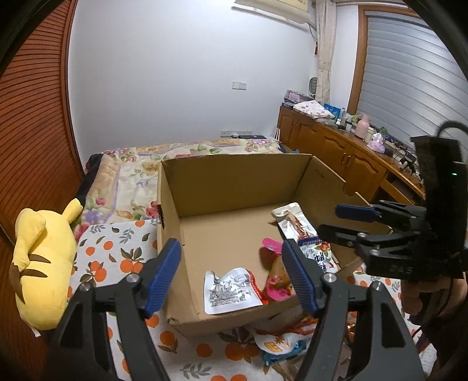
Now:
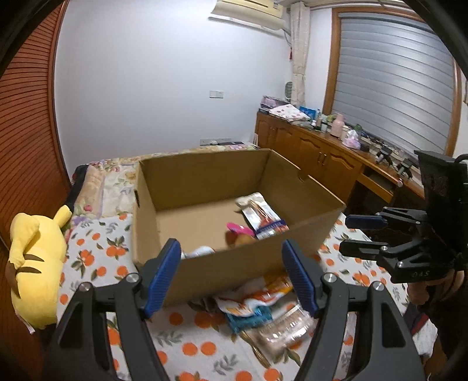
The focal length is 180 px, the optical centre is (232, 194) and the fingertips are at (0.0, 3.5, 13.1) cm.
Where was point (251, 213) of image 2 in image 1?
[287, 226]
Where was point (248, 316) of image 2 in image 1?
[286, 352]
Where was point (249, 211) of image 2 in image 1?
[286, 223]
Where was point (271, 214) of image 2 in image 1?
[308, 228]
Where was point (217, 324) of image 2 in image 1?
[250, 356]
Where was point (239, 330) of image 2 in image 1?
[272, 362]
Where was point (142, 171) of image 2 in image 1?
[165, 172]
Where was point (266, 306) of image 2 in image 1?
[304, 340]
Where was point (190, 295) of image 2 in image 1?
[220, 324]
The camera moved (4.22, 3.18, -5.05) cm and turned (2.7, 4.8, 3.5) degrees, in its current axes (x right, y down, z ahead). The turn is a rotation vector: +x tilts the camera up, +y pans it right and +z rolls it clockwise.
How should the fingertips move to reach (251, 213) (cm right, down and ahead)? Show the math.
Match in image 1: (287, 226)
Lens distortion: too large to triangulate
Depth ≈ 38.3 cm
Right of the camera = (x − centre x) × depth / focal length = (251 − 232) × 38.3 / 180 = 4.0 cm
Down from the camera = (y − centre y) × depth / focal length = (213 − 194) × 38.3 / 180 = 4.0 cm
From the fingertips = (right, down, depth) − fingertips = (4.0, 4.0, 38.3) − (0.0, 3.5, 13.1) = (4.0, 0.5, 25.2) cm
Between the fingers? no
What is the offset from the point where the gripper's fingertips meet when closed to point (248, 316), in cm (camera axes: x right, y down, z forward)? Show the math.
Match in image 1: (286, 352)
Lens distortion: too large to triangulate
Depth ≈ 19.8 cm
Right of the camera ≈ 2.1 cm
Down from the camera ≈ 16.0 cm
From the fingertips = (right, down, depth) − fingertips = (2.1, 16.0, 19.8) − (0.0, 3.5, 13.1) = (2.1, 12.5, 6.7) cm
Between the fingers? no
